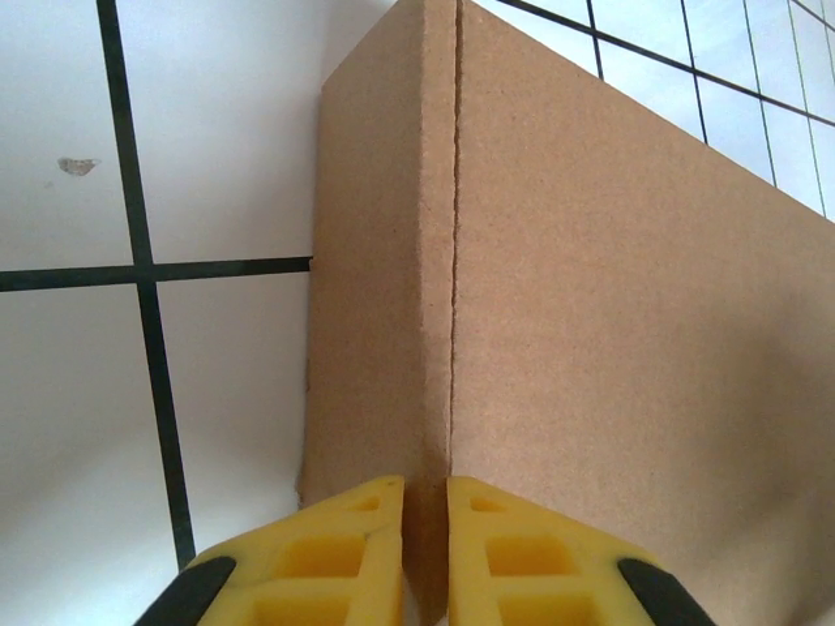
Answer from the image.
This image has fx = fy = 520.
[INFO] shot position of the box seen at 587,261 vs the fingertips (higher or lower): higher
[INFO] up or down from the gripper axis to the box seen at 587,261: up
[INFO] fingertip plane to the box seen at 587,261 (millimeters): 52
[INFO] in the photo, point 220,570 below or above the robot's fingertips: below
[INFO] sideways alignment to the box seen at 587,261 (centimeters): right 4.1
